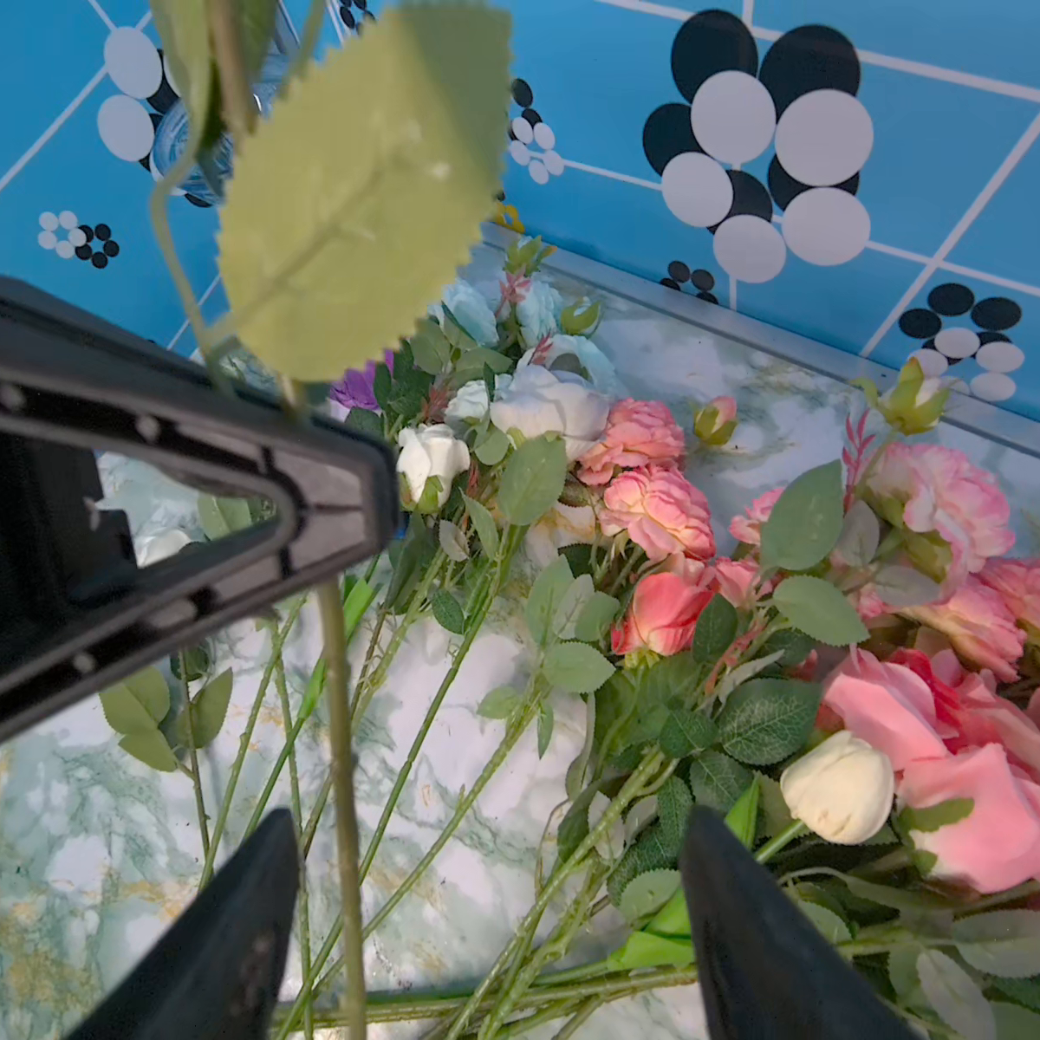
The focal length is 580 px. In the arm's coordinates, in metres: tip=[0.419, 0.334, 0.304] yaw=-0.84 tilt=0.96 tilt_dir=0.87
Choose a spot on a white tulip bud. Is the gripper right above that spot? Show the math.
White tulip bud: pixel (836, 785)
Going straight down, the gripper lands at: (565, 840)
Offset right in the image ≈ 0.119 m
Offset up in the image ≈ 0.021 m
Image right, in the arm's axes = (cos(yaw), sin(yaw)) = (cos(-0.84), sin(-0.84)) = (0.667, -0.745)
Image up, in the arm's axes = (-sin(yaw), cos(yaw)) = (0.745, 0.667)
Move = offset right * image right + offset up * image up = 0.119 * (0.667, -0.745) + 0.021 * (0.745, 0.667) = (0.095, -0.075) m
Target = tip + move = (0.419, 0.334) + (0.095, -0.075) = (0.514, 0.259) m
Length of the move = sqrt(0.095^2 + (-0.075)^2) = 0.121 m
Lined up (within 0.02 m)? 0.121 >= 0.02, so no
